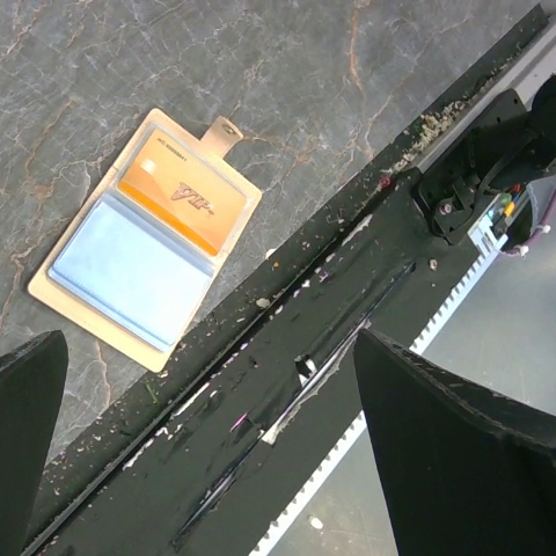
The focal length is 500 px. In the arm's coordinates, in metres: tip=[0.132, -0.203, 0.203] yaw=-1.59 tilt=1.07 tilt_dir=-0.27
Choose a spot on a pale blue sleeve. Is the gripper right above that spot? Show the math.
Pale blue sleeve: pixel (129, 270)
Going straight down, the gripper lands at: (89, 345)
Gap right in the image ≈ 0.022 m
Gap up in the image ≈ 0.049 m
Image right, in the arm's axes = (cos(yaw), sin(yaw)) = (cos(-1.59), sin(-1.59)) = (-0.019, -1.000)
Image up, in the arm's axes = (-sin(yaw), cos(yaw)) = (1.000, -0.019)
Move = gap right * image right + gap up * image up = 0.022 * (-0.019, -1.000) + 0.049 * (1.000, -0.019) = (0.049, -0.023) m
Goal = tip + move = (0.132, -0.203) + (0.049, -0.023) = (0.181, -0.226) m
Distance to move = sqrt(0.049^2 + (-0.023)^2) = 0.054 m
Lined up (within 0.02 m)? 0.054 >= 0.02, so no
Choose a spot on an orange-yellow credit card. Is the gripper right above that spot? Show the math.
Orange-yellow credit card: pixel (187, 197)
Going straight down, the gripper lands at: (89, 345)
Gap right in the image ≈ 0.063 m
Gap up in the image ≈ 0.104 m
Image right, in the arm's axes = (cos(yaw), sin(yaw)) = (cos(-1.59), sin(-1.59)) = (-0.019, -1.000)
Image up, in the arm's axes = (-sin(yaw), cos(yaw)) = (1.000, -0.019)
Move = gap right * image right + gap up * image up = 0.063 * (-0.019, -1.000) + 0.104 * (1.000, -0.019) = (0.103, -0.065) m
Goal = tip + move = (0.132, -0.203) + (0.103, -0.065) = (0.235, -0.268) m
Distance to move = sqrt(0.103^2 + (-0.065)^2) = 0.122 m
Lined up (within 0.02 m)? 0.122 >= 0.02, so no
